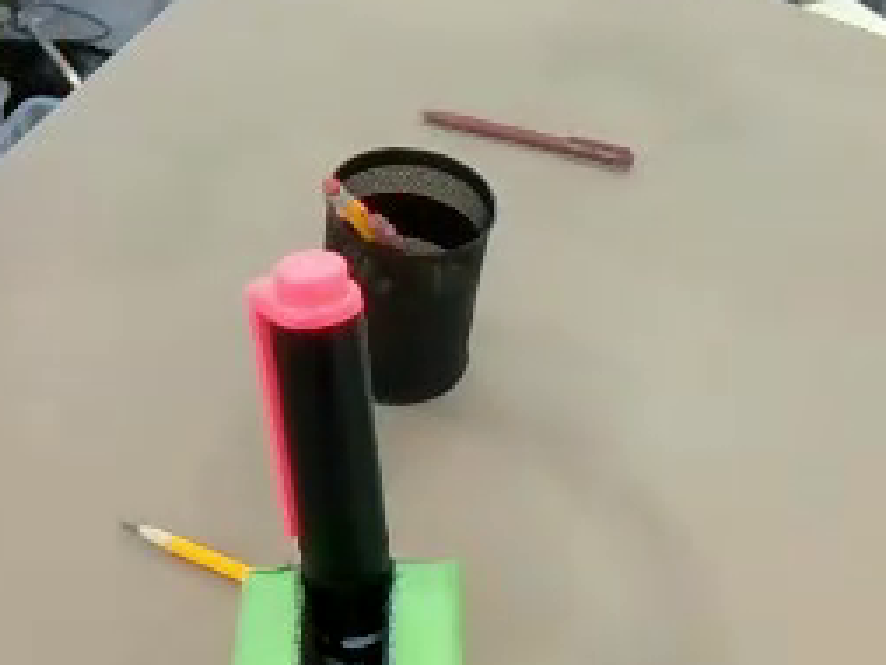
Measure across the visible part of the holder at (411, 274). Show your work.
Physical size ≈ 12.8 cm
Edges: (409, 148), (409, 404)
Size in the image = 404 − 148 = 256 px
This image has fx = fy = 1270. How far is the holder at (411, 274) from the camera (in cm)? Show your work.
Depth = focal length × physical size ÷ size in the image = 1270 × 12.8 ÷ 256 = 63.5 cm
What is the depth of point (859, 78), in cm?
92.9
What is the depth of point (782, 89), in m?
0.90
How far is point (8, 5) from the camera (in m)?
2.42
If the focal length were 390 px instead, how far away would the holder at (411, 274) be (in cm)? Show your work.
Depth = focal length × physical size ÷ size in the image = 390 × 12.8 ÷ 256 = 19.5 cm
